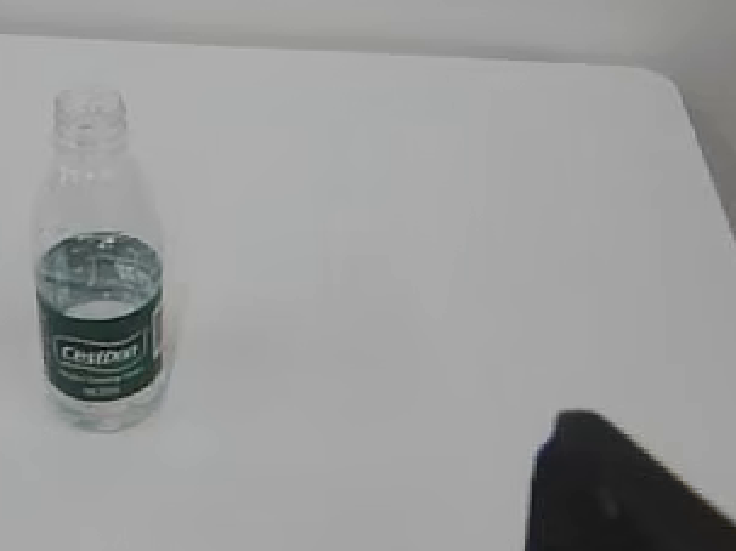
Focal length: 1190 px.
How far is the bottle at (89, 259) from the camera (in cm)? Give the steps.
Real size ≈ 5.5 cm
Edge pixels: (35, 259), (161, 259)
Size in the image = 161 - 35 = 126 px
Distance from the camera = focal length × real size / size in the image = 1190 × 5.5 / 126 = 51.9 cm
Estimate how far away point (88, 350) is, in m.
0.530
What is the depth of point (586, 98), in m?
0.781
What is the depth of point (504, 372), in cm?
59.0
